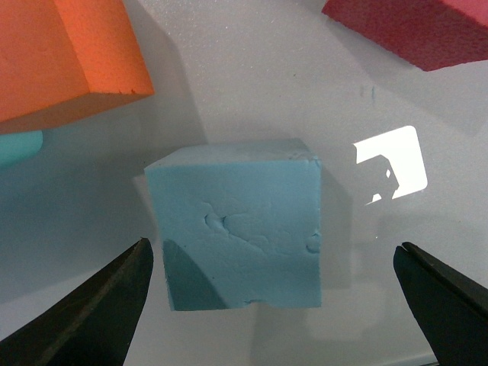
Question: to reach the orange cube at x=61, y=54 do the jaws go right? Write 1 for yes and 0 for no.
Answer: 0

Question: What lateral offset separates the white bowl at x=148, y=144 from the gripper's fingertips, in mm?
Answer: I'd need a view that shows the white bowl, and this one doesn't.

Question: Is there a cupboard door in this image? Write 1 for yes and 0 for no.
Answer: 0

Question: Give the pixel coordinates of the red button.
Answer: This photo doesn't show any red button.

